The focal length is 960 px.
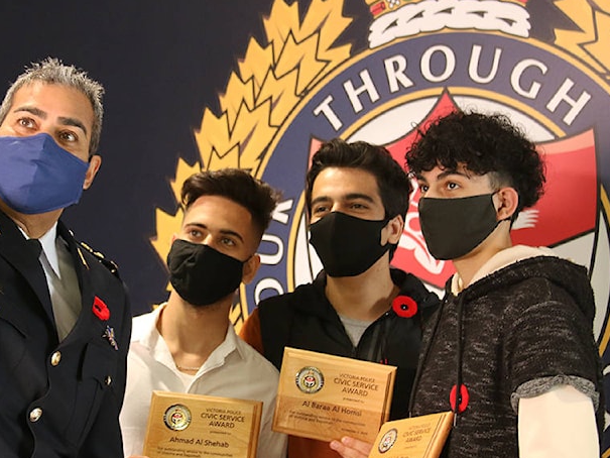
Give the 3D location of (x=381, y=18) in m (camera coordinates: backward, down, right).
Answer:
(-3.27, -0.71, 0.26)

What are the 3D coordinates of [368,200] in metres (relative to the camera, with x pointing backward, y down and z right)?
(-2.77, -0.08, 0.18)

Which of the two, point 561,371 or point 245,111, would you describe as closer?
point 561,371

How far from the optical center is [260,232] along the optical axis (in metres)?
2.91

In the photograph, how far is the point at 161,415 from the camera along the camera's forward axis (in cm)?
254

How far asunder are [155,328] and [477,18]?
1.42 meters

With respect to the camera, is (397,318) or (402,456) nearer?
(402,456)

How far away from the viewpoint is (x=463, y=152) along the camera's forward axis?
7.65 feet

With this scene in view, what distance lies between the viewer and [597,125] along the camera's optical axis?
294 centimetres

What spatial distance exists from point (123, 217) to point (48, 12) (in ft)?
3.10

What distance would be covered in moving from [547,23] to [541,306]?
4.30ft

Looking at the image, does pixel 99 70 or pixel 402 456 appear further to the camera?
pixel 99 70

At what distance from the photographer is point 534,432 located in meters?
1.93

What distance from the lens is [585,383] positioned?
75.6 inches

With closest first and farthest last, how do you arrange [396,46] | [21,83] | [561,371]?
[561,371] < [21,83] < [396,46]

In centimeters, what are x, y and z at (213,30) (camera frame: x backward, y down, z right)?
(-362, -75, -35)

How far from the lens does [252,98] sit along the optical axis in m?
3.51

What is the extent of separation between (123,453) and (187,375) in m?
0.35

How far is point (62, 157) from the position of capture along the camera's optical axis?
2141 millimetres

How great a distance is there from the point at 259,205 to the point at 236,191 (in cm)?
8

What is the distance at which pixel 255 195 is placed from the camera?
2.91 m

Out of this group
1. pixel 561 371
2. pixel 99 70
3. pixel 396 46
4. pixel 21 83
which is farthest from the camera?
pixel 99 70

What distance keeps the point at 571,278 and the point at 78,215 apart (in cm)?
231
